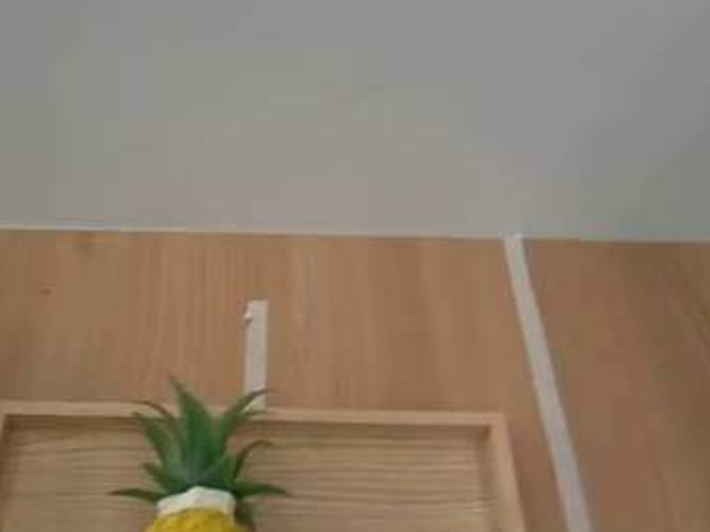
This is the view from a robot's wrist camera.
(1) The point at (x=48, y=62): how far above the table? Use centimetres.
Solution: It's 11.9 centimeters up.
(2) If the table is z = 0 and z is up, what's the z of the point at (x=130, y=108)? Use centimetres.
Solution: It's 9.1 centimeters up.
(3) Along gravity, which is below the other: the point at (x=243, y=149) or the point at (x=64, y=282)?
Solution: It's the point at (x=64, y=282).
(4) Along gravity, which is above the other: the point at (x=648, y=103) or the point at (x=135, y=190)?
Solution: The point at (x=648, y=103) is higher.
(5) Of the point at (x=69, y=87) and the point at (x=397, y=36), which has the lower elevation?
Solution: The point at (x=69, y=87) is lower.
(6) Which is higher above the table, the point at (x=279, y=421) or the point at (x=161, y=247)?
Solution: The point at (x=279, y=421) is higher.
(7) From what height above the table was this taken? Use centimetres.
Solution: The camera is at 36.1 centimeters.
